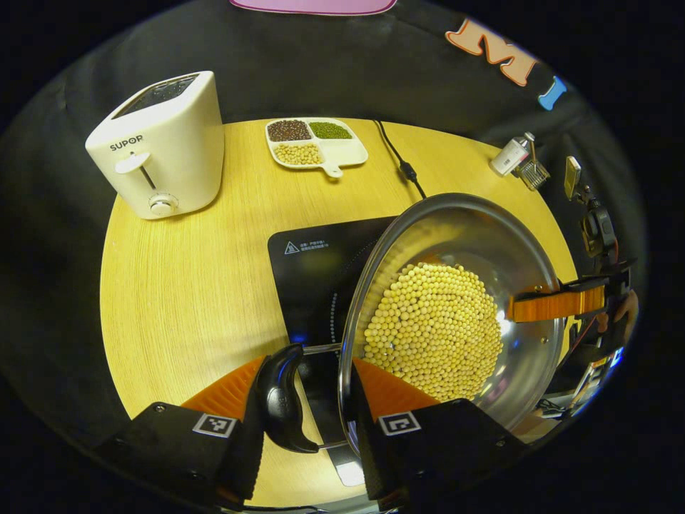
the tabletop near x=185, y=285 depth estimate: 205 mm
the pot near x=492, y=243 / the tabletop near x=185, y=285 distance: 330 mm
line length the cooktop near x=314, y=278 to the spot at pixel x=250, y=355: 112 mm
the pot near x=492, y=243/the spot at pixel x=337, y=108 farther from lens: The spot at pixel x=337, y=108
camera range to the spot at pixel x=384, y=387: 96 mm
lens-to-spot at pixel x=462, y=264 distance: 216 mm
